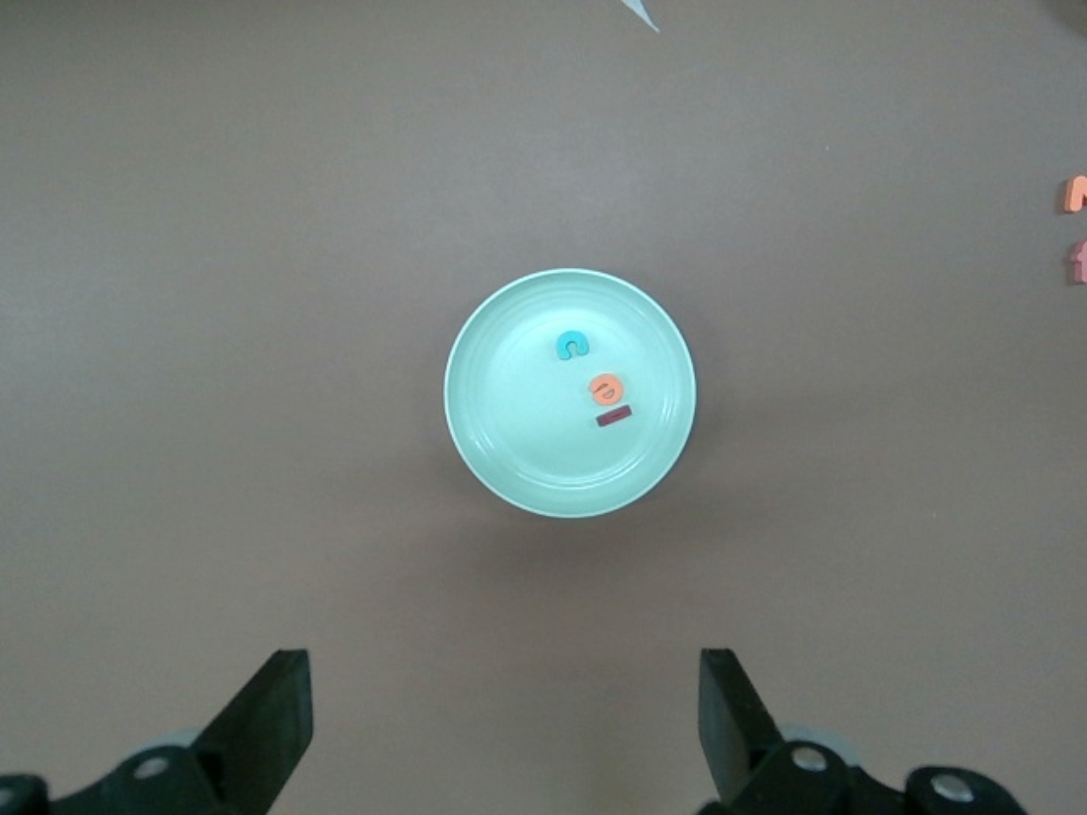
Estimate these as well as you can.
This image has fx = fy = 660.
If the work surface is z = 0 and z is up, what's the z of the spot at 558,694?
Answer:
Measured up from the work surface, the spot at 558,694 is at 0 millimetres.
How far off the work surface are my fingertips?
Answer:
The tool tip's height over the work surface is 387 millimetres.
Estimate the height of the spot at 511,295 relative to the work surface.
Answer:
The spot at 511,295 is 18 millimetres above the work surface.
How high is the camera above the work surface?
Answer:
The lens's height over the work surface is 537 millimetres.
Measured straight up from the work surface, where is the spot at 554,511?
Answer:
The spot at 554,511 is 25 millimetres above the work surface.
